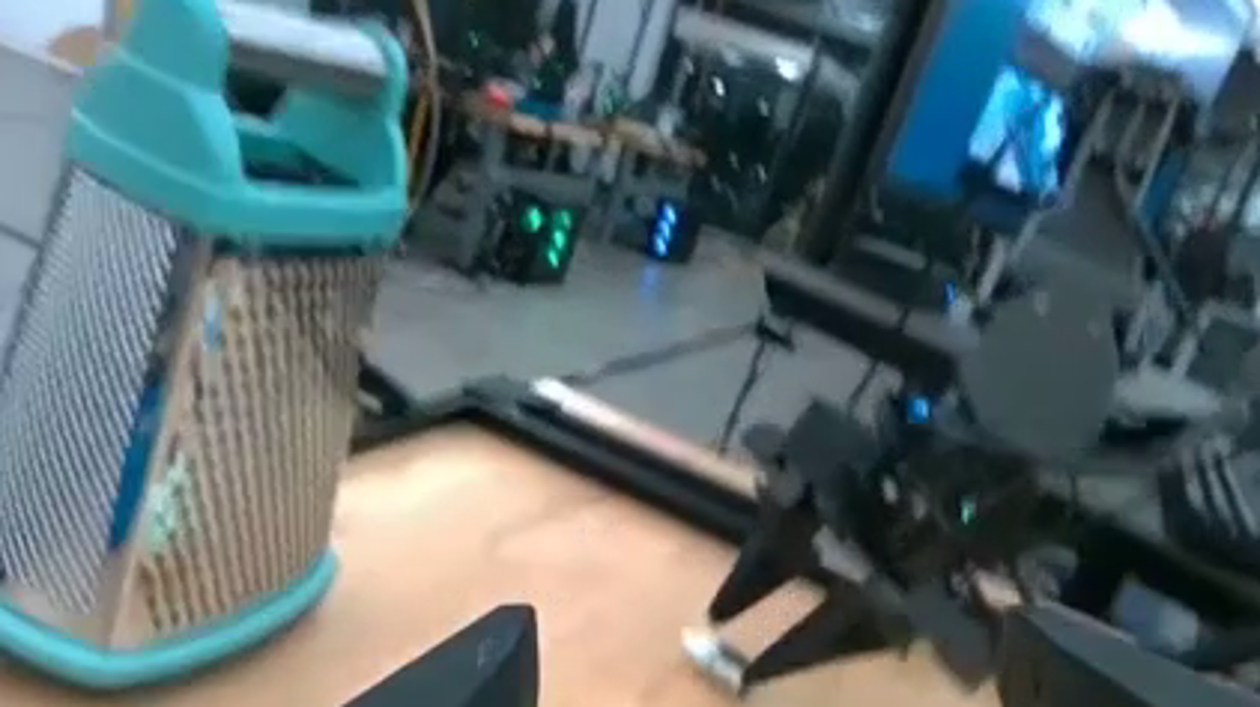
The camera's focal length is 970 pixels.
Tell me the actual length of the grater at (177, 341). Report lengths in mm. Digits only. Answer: 260
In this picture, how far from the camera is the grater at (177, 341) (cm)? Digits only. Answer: 33
